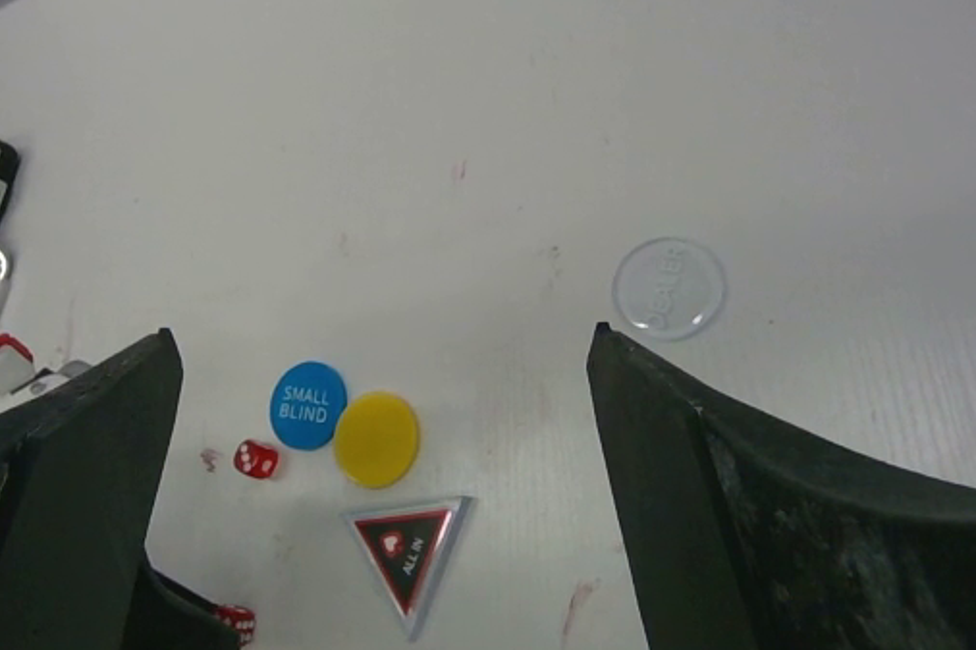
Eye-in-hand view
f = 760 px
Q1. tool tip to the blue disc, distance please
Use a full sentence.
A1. Measured at the fingertips, my distance to the blue disc is 29.3 centimetres.

